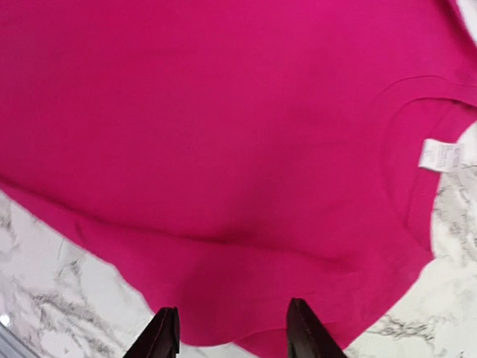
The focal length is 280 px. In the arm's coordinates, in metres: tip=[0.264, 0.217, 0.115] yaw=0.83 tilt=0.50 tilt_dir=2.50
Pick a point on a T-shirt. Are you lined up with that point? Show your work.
T-shirt: at (219, 137)
Spot straight below the gripper: (233, 258)
Gap right in the image ≈ -0.010 m
Gap up in the image ≈ 0.086 m
Image right, in the arm's axes = (cos(yaw), sin(yaw)) = (cos(0.83), sin(0.83)) = (0.675, 0.738)
Image up, in the arm's axes = (-sin(yaw), cos(yaw)) = (-0.738, 0.675)
Move = gap right × image right + gap up × image up = -0.010 × (0.675, 0.738) + 0.086 × (-0.738, 0.675) = (-0.070, 0.051) m
Goal = tip + move = (0.264, 0.217) + (-0.070, 0.051) = (0.194, 0.268) m
Length of the move = √((-0.070)² + 0.051²) = 0.087 m
Lined up (within 0.02 m)? 0.087 ≥ 0.02, so no
